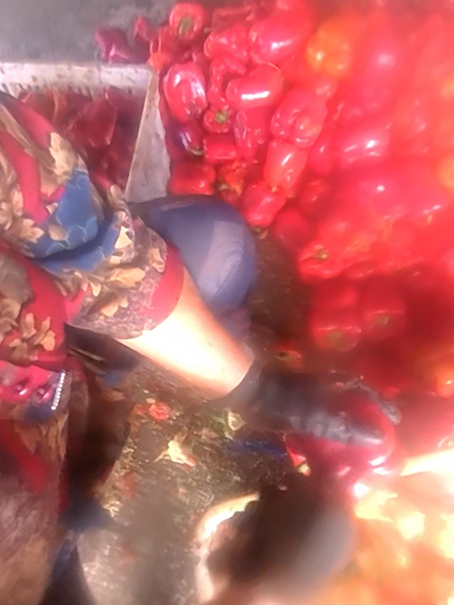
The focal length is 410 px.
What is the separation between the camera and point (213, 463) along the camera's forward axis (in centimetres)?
71.6

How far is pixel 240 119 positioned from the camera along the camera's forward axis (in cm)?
84.1

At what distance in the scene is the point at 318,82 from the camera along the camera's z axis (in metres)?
0.796

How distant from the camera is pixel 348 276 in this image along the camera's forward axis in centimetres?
78.5

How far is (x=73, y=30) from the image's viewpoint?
1.181 meters

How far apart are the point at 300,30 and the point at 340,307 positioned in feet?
1.759

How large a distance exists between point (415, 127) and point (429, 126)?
2.7 centimetres

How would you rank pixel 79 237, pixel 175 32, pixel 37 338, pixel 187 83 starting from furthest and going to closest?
pixel 175 32 > pixel 187 83 > pixel 79 237 > pixel 37 338

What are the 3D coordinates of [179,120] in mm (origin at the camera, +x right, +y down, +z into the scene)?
(-108, -418, 930)

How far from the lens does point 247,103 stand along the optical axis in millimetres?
824

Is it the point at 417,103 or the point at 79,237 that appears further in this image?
the point at 417,103

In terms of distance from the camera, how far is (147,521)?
69.2 cm

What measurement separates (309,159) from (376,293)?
1.023 feet

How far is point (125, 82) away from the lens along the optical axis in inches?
28.61

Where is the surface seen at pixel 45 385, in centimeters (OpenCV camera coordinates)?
(-12.1, 5.5, 26.9)

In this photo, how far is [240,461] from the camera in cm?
71.1

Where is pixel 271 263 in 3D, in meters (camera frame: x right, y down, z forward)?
(0.096, -0.084, 0.879)

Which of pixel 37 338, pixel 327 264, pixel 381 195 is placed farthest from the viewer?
pixel 327 264

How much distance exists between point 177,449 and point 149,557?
6.91 inches

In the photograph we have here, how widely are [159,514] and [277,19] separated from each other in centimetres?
96.0

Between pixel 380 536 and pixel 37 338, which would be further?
pixel 380 536

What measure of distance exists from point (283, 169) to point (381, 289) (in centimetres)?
30.4
